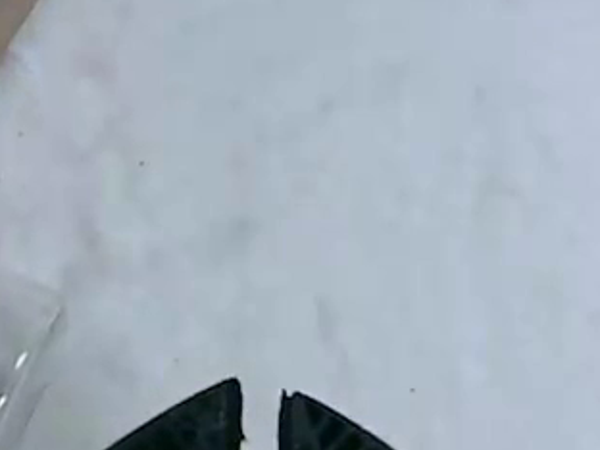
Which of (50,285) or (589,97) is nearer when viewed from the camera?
(50,285)

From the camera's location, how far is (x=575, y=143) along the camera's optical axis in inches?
10.25

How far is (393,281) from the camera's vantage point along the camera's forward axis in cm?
22.0

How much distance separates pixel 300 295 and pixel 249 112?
54mm

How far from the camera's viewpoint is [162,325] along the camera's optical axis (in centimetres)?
19.9

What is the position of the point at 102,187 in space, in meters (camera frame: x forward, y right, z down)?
(0.212, -0.048, -0.009)

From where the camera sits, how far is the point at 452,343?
0.716 feet

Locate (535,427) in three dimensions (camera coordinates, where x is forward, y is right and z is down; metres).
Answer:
(0.217, 0.060, 0.052)

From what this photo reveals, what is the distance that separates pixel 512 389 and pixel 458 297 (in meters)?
0.027

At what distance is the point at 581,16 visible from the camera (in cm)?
28.8

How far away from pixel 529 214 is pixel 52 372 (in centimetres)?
13.6

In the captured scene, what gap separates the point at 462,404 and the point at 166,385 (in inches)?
2.90

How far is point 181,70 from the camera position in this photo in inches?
9.27

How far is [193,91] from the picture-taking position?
23.3 cm

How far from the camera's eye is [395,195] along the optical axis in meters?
0.232

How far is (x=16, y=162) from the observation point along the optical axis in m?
0.208

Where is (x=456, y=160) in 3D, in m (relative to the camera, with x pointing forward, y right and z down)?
(0.244, 0.044, -0.018)

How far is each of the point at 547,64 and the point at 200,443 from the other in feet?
0.644

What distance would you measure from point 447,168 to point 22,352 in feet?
0.404
